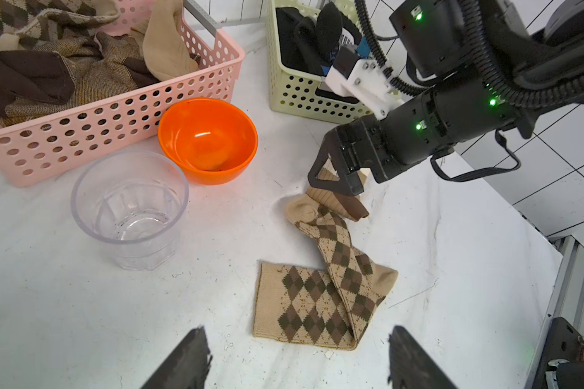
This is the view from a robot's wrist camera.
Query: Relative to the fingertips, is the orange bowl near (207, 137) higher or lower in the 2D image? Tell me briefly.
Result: The orange bowl near (207, 137) is higher in the 2D image.
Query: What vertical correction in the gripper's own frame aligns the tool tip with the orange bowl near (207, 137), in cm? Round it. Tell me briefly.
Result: It's 3 cm down in the gripper's frame.
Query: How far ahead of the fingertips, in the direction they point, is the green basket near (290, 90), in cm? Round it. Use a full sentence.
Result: The approach depth from the fingertips to the green basket near (290, 90) is about 37 cm.
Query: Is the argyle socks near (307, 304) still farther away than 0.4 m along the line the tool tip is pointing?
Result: No
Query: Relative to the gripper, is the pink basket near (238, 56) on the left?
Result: Yes
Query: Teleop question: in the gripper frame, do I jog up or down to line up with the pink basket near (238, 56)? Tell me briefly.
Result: The gripper should go up.
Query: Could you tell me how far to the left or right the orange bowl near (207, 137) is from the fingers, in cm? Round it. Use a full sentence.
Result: Measured left/right from the fingertips, the orange bowl near (207, 137) sits 10 cm to the left.
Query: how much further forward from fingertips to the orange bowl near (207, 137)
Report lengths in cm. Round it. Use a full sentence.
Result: Only counting the approach direction, the orange bowl near (207, 137) is forward of the fingertip plane by 29 cm.
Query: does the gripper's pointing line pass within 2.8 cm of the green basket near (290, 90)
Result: Yes
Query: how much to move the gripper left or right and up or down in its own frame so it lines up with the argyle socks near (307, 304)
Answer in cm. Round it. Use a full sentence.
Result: Move the gripper 2 cm to the right and 16 cm down.
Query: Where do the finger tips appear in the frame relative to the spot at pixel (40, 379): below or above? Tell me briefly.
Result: The finger tips appear above the spot at pixel (40, 379) in the frame.
